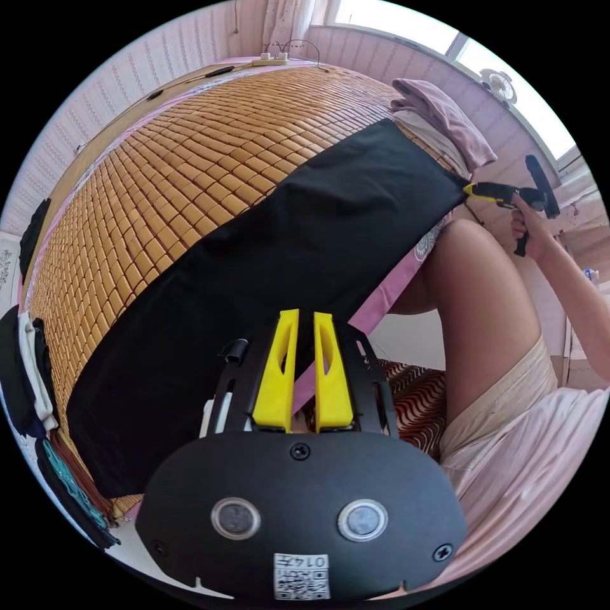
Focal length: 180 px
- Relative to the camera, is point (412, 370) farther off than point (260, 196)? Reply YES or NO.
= YES
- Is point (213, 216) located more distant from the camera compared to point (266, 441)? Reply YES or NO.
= YES
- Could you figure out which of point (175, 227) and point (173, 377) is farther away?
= point (175, 227)
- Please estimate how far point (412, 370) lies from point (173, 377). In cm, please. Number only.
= 56.6
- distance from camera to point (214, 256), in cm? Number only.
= 20.9
